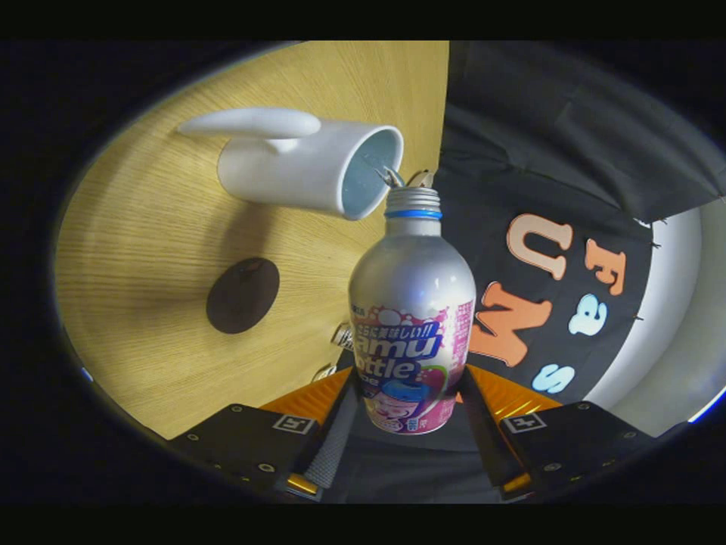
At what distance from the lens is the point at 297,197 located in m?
0.136

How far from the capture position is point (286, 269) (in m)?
0.289

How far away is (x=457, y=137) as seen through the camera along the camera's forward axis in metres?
0.677

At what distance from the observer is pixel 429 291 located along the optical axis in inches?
3.83

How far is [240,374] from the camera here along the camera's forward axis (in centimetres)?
27.3

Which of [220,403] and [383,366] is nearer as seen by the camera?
[383,366]

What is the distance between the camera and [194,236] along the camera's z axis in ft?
0.467

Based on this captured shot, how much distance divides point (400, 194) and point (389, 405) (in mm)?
122

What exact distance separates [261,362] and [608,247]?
4.121ft

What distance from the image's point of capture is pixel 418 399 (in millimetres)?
107

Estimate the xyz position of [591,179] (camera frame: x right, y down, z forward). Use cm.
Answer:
(80.4, -41.5, 54.5)

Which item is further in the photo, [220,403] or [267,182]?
[220,403]

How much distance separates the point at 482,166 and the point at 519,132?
231 mm

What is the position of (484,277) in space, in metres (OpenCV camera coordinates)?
(0.438, 0.018, 0.824)

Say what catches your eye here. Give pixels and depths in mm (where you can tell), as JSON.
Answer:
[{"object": "coaster", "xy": [243, 296], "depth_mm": 229}, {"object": "cup", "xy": [306, 163], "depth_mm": 117}, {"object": "desk", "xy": [155, 227]}, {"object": "bottle", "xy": [412, 318], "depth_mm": 98}]

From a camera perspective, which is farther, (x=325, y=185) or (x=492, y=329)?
(x=492, y=329)

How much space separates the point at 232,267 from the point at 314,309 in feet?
0.829

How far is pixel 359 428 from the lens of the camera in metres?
0.836
